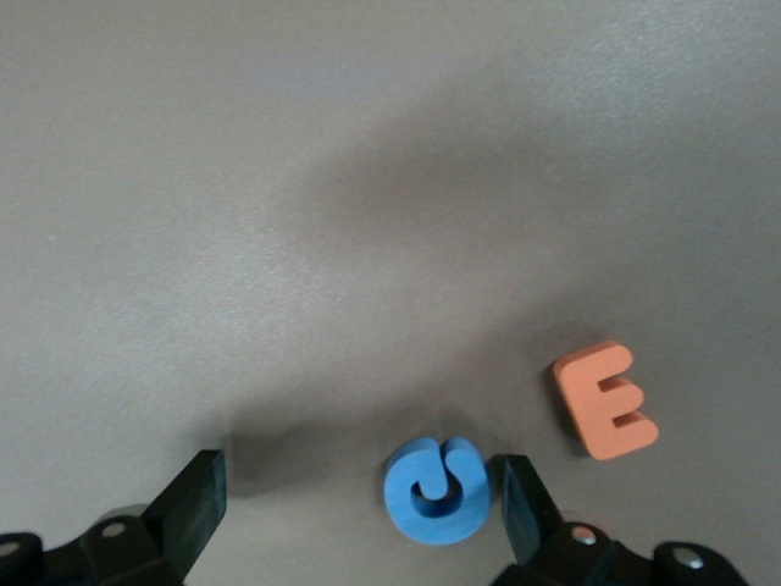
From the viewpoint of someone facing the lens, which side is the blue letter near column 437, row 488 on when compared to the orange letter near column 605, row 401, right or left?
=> Right
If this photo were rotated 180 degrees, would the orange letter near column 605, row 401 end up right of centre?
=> No
